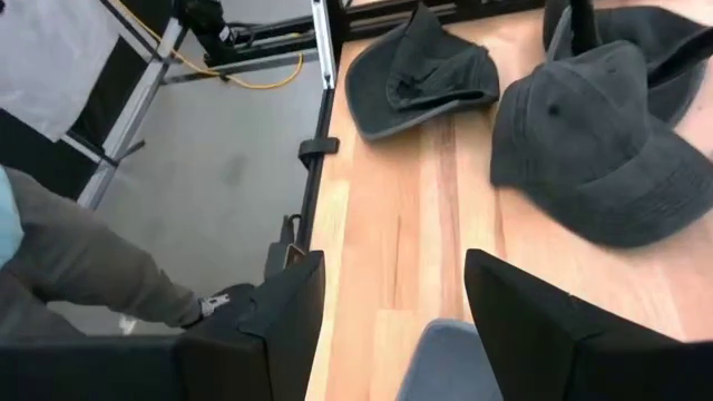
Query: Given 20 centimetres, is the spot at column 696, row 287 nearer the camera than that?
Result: no
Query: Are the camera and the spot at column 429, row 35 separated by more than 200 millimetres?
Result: yes
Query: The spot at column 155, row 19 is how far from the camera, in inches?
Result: 95.7 inches
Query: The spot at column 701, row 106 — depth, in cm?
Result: 40.4 centimetres
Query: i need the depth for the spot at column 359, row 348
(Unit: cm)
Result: 37.8 centimetres
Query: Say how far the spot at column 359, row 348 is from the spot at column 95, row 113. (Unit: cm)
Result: 225.1 centimetres
